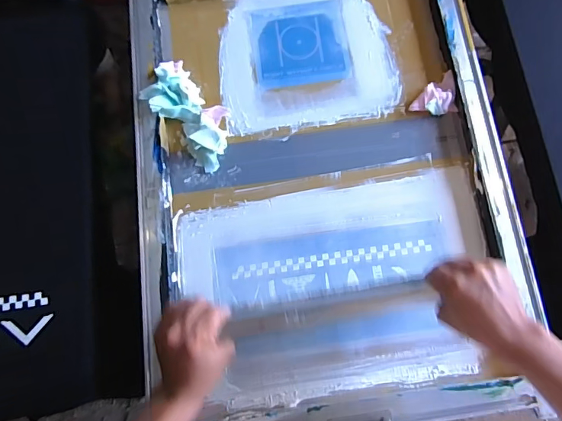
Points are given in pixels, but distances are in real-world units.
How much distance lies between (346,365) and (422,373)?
10.5 centimetres

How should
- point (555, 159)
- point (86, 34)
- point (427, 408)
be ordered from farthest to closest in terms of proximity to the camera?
1. point (86, 34)
2. point (555, 159)
3. point (427, 408)

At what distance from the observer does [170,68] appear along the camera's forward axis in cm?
70.5

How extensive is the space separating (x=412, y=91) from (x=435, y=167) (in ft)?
0.425

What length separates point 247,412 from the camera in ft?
1.862

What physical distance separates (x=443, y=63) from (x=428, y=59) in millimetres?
26

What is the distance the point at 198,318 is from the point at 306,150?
1.065ft

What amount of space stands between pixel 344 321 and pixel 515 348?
224mm

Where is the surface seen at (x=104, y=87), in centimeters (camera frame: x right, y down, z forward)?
(-60.5, -42.5, 154.9)

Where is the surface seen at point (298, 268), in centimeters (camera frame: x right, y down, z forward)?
(2.7, 8.5, 62.2)

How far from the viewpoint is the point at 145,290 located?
24.08 inches

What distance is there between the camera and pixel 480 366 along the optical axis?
1.846 ft

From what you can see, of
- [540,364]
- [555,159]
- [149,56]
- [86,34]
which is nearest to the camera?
[540,364]

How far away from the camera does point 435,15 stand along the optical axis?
0.704 metres

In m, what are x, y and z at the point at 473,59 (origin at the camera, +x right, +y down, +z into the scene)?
(0.305, -0.238, 0.661)

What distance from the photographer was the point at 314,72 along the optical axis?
704 mm

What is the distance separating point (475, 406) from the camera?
21.00 inches

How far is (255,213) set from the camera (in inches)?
25.36

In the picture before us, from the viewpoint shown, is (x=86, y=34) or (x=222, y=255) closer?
(x=222, y=255)

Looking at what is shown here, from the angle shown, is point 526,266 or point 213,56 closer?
point 526,266

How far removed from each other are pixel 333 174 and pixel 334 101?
0.404 feet

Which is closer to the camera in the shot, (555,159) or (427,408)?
(427,408)

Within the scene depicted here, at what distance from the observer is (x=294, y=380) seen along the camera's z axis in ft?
1.919
